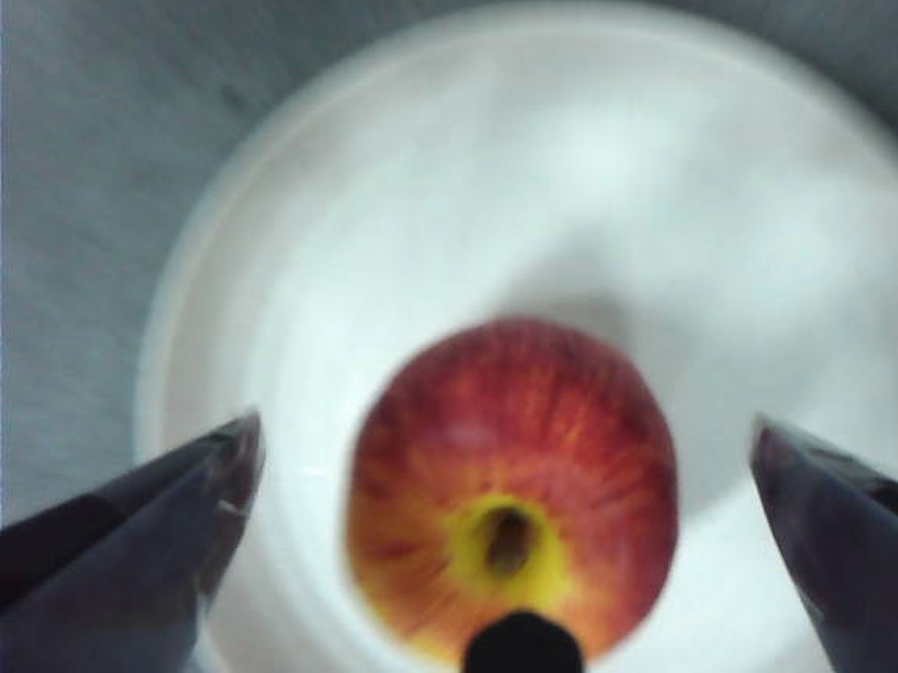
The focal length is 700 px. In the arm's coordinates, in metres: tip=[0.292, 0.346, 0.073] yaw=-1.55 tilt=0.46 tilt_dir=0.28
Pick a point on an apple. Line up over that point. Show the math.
Apple: at (513, 508)
Where the gripper would land: (511, 432)
Error right in the image ≈ 0.002 m
Error up in the image ≈ -0.012 m
Image right, in the arm's axes = (cos(yaw), sin(yaw)) = (cos(-1.55), sin(-1.55)) = (0.021, -1.000)
Image up, in the arm's axes = (-sin(yaw), cos(yaw)) = (1.000, 0.021)
Move = error right * image right + error up * image up = 0.002 * (0.021, -1.000) + (-0.012) * (1.000, 0.021) = (-0.012, -0.002) m
New position = tip + move = (0.292, 0.346) + (-0.012, -0.002) = (0.280, 0.344) m
Length of the move = sqrt((-0.012)^2 + (-0.002)^2) = 0.012 m
Lined up already (within 0.02 m)? 0.012 < 0.02, so yes
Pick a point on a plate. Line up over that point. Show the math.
Plate: at (625, 203)
Where the gripper would land: (511, 432)
Error right in the image ≈ 0.023 m
Error up in the image ≈ 0.053 m
Image right, in the arm's axes = (cos(yaw), sin(yaw)) = (cos(-1.55), sin(-1.55)) = (0.021, -1.000)
Image up, in the arm's axes = (-sin(yaw), cos(yaw)) = (1.000, 0.021)
Move = error right * image right + error up * image up = 0.023 * (0.021, -1.000) + 0.053 * (1.000, 0.021) = (0.053, -0.022) m
New position = tip + move = (0.292, 0.346) + (0.053, -0.022) = (0.345, 0.324) m
Length of the move = sqrt(0.053^2 + (-0.022)^2) = 0.057 m
Lined up already (within 0.02 m)? 0.057 >= 0.02, so no
